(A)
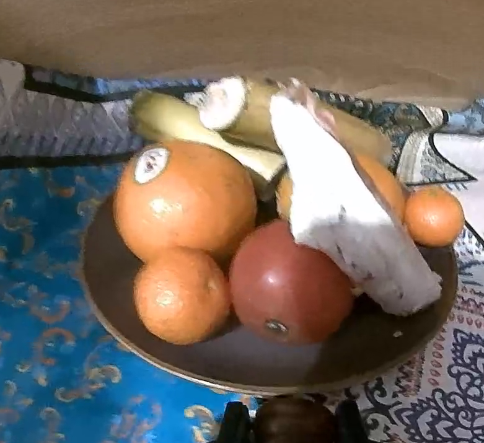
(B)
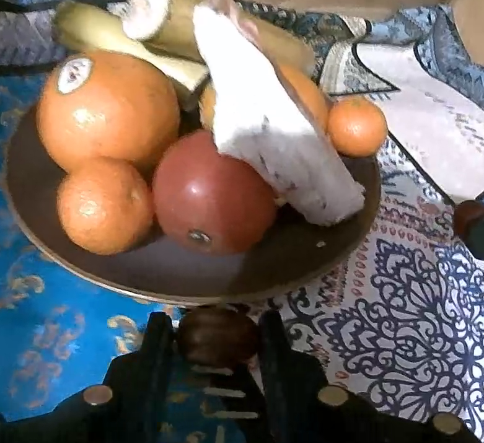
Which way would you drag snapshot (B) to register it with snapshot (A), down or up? down
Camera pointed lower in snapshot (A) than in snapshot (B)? no
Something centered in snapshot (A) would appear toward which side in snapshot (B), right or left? left
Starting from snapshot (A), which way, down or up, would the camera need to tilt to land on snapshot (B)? down
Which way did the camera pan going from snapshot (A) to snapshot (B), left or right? right
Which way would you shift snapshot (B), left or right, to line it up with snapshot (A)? right
